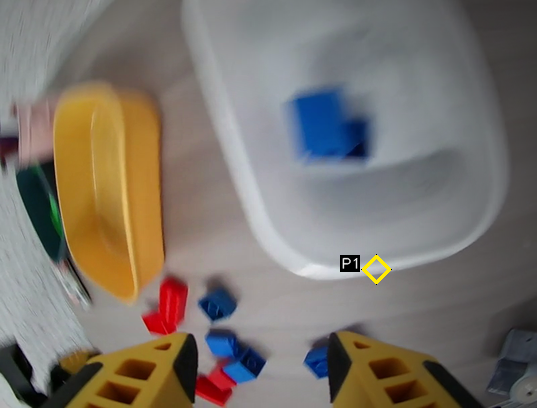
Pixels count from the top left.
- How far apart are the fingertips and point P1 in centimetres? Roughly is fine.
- Approx. 9 centimeters.
